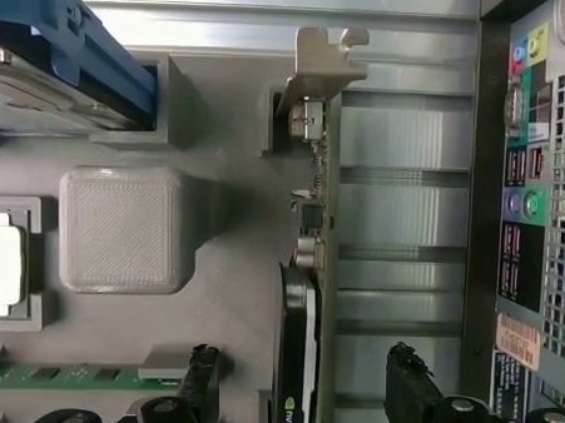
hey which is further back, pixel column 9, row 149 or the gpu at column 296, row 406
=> pixel column 9, row 149
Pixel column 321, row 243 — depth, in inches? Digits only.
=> 7
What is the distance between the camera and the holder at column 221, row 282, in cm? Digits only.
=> 25
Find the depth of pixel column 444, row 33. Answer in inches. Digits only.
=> 10
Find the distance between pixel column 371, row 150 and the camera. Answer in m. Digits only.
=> 0.26
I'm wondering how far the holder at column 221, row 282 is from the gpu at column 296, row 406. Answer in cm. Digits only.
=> 9
